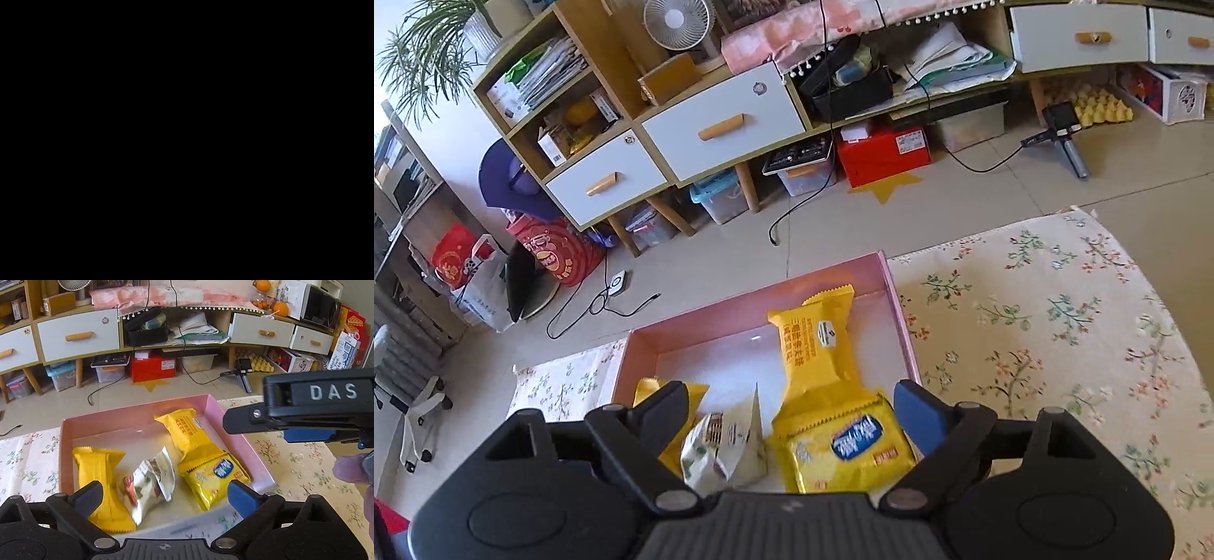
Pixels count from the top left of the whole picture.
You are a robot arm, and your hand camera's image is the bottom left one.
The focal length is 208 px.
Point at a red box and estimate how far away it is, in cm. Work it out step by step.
Location: (151, 366)
Opposite edges: (130, 370), (175, 367)
Apparent span = sqrt((175 - 130)^2 + (370 - 367)^2) = 45 px
True span: about 23.6 cm
Depth = focal length * true span / apparent span = 208 * 23.6 / 45 = 109.1 cm
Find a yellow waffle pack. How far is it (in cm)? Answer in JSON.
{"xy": [188, 432], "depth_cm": 28.6}
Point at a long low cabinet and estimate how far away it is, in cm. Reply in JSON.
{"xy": [76, 335], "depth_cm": 78.1}
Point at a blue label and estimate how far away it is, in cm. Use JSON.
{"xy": [224, 468], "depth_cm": 26.8}
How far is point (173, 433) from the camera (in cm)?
30.3
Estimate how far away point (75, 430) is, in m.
0.314
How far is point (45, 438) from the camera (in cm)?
32.9
